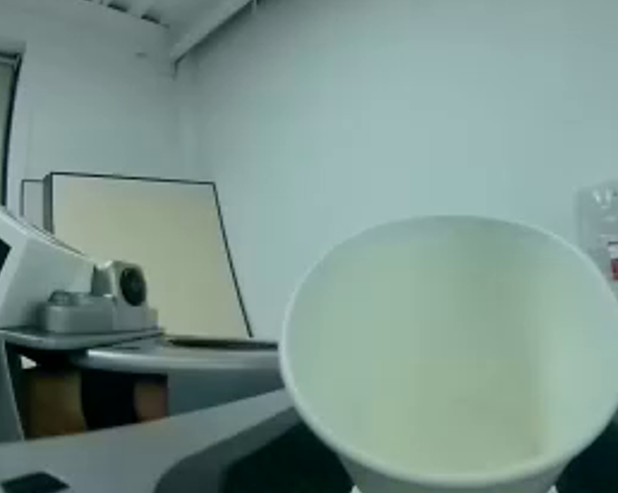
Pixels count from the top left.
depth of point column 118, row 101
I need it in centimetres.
Somewhere near 214.4 centimetres.
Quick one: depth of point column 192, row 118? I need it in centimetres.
The depth is 236.8 centimetres.
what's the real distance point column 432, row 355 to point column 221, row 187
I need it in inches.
Estimated: 86.6 inches.
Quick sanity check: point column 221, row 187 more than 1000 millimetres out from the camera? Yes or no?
yes
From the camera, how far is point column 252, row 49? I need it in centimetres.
The camera is 198.4 centimetres from point column 252, row 49.
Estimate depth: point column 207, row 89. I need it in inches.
90.6 inches.
